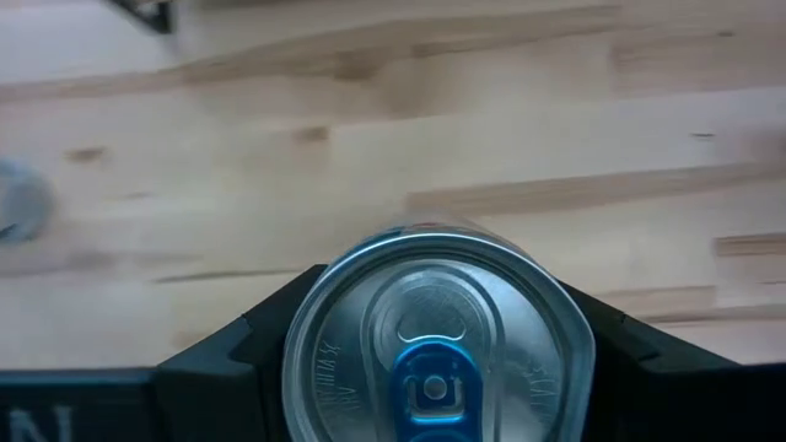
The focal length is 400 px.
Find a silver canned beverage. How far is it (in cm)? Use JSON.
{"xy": [440, 349], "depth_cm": 6.9}
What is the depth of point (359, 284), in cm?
7.3
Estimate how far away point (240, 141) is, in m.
0.245
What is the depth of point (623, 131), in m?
0.238
